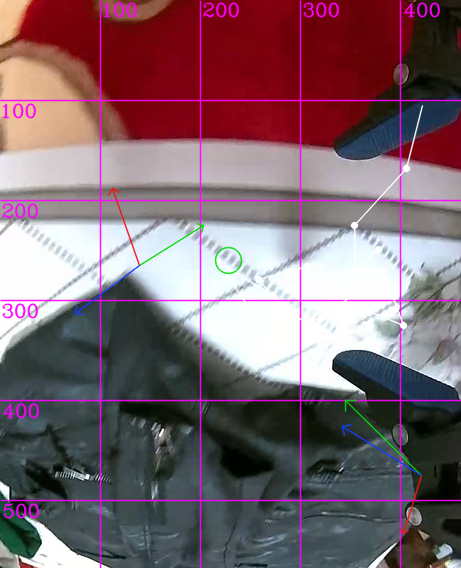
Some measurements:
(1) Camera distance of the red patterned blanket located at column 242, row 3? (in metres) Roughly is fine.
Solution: approx. 0.13 meters
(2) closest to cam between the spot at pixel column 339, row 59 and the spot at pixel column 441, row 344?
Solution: the spot at pixel column 339, row 59
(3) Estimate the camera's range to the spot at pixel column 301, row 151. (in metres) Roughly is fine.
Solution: approx. 0.17 meters
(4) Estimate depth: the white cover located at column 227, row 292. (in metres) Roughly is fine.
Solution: approx. 0.20 meters
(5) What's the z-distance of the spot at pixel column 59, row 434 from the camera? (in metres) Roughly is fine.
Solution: approx. 0.23 meters
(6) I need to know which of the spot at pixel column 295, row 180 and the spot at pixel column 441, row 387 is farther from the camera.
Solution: the spot at pixel column 295, row 180
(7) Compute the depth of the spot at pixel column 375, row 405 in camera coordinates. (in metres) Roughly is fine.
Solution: approx. 0.08 meters
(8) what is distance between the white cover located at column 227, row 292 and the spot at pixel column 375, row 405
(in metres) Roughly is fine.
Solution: approx. 0.13 meters
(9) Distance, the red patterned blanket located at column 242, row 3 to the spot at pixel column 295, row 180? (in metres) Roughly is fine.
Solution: approx. 0.13 meters
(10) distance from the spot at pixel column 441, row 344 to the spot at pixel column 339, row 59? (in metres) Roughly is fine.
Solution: approx. 0.24 meters
